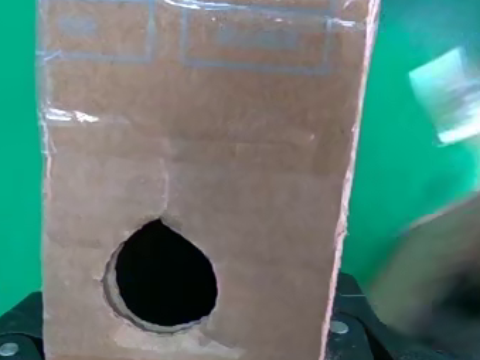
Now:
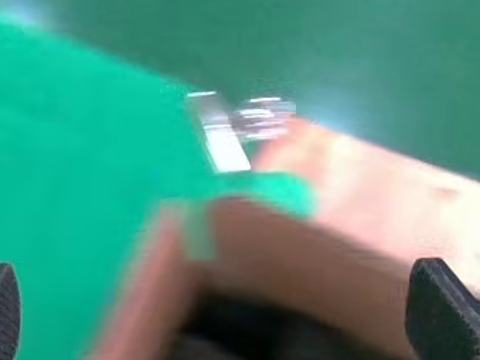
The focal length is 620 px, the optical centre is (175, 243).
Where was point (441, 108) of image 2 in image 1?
out of view
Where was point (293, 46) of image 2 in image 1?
out of view
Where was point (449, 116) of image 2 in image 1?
out of view
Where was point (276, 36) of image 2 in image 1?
out of view
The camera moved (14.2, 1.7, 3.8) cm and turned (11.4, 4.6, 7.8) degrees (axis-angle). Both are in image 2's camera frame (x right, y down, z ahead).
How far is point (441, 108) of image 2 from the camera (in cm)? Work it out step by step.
In image 1: out of view, so can't triangulate
Depth by eye ~ 49.1 cm
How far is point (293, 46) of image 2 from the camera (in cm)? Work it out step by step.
In image 1: out of view, so can't triangulate
Depth by eye ~ 51.2 cm
